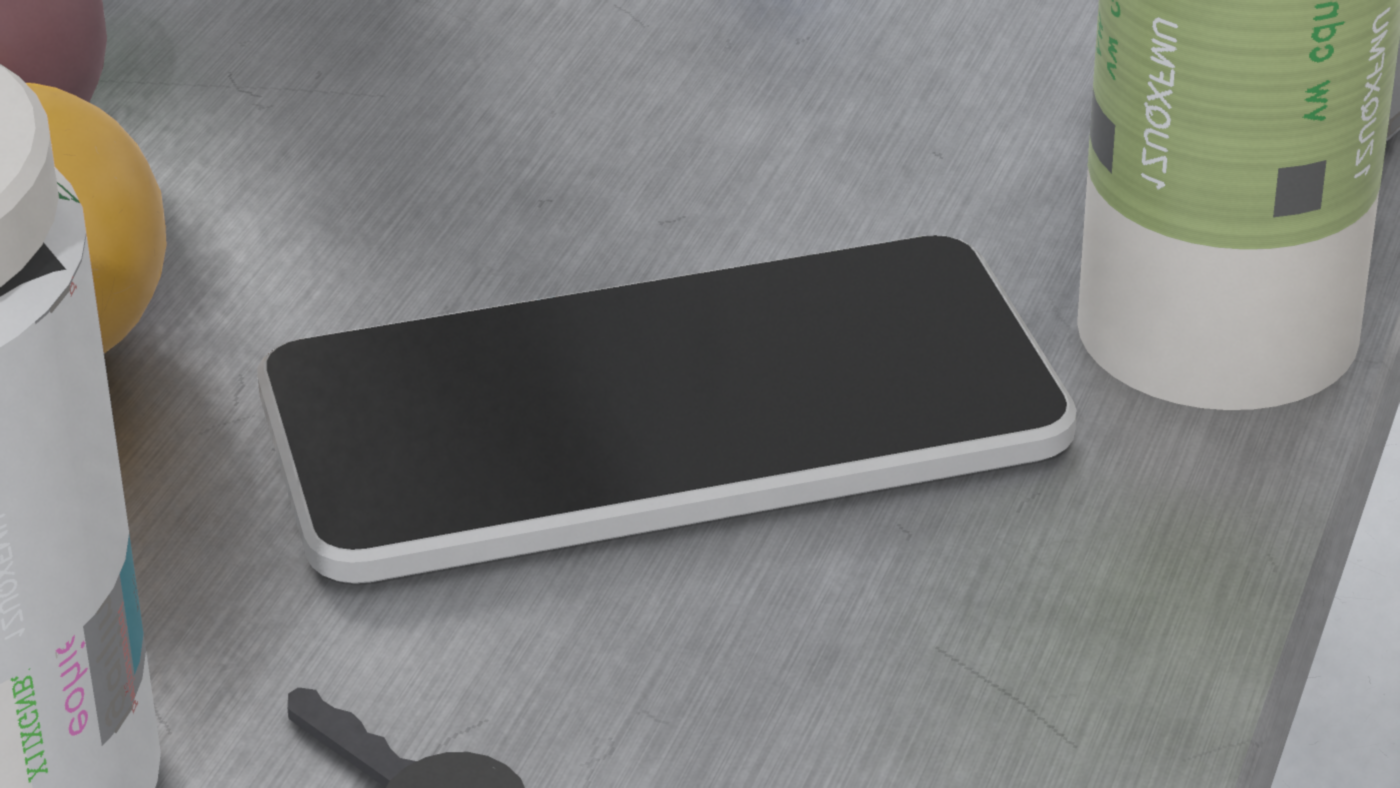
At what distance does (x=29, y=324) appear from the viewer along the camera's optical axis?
512 millimetres

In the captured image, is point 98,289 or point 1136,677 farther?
point 98,289

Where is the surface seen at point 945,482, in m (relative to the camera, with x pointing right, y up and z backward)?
(0.049, -0.018, -0.671)

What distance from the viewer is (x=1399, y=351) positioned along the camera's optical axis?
2.340 ft

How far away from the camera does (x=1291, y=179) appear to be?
0.657 metres

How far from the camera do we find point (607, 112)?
0.788 metres

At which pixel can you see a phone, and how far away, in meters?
(654,406), 0.679 meters

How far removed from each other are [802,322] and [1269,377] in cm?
9.8

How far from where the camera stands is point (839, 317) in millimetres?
704

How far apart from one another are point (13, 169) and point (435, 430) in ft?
0.575

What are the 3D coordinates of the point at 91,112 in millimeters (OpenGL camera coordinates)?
(-126, 58, -687)

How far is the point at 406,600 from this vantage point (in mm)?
643

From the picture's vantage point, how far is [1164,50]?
2.124ft

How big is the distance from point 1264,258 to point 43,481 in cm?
26.2

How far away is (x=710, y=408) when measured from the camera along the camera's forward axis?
67.8cm

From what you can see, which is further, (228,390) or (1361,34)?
(228,390)

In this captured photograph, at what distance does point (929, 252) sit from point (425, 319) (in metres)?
0.111
